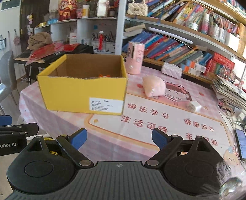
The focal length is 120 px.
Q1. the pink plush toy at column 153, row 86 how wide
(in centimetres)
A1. 8.8 cm.

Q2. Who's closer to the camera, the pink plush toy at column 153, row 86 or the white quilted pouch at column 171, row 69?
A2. The pink plush toy.

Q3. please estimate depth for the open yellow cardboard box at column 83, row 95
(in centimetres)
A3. 28.1 cm.

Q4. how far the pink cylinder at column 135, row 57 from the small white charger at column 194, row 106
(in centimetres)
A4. 33.6 cm.

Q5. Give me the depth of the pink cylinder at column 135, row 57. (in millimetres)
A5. 511 mm.

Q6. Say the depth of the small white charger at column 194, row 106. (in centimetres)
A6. 35.6 cm.

